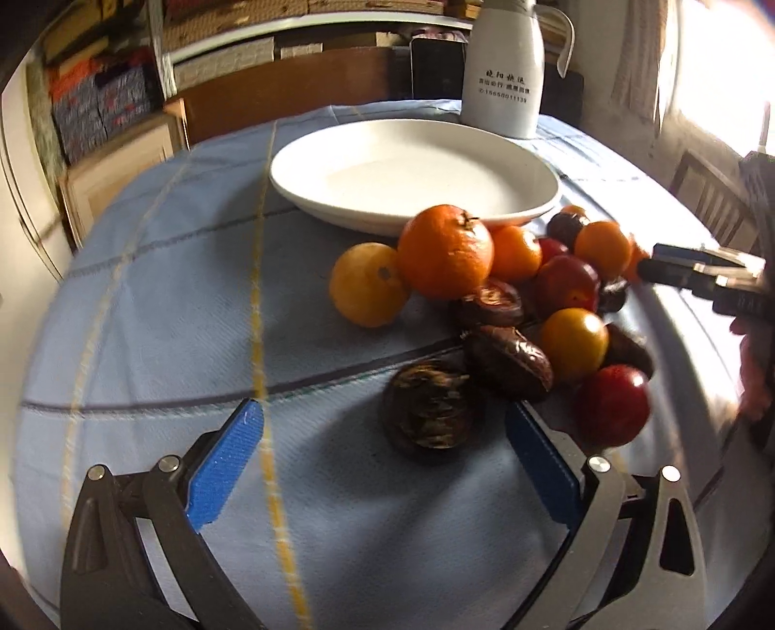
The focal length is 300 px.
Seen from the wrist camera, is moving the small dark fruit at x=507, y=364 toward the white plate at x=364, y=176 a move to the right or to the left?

left

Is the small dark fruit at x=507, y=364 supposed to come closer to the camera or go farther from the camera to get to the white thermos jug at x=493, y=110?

farther

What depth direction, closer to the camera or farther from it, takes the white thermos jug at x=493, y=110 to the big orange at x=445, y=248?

closer

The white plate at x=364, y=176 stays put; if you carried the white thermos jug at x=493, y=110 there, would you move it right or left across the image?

left

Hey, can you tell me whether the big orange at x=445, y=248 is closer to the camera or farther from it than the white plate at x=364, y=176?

closer

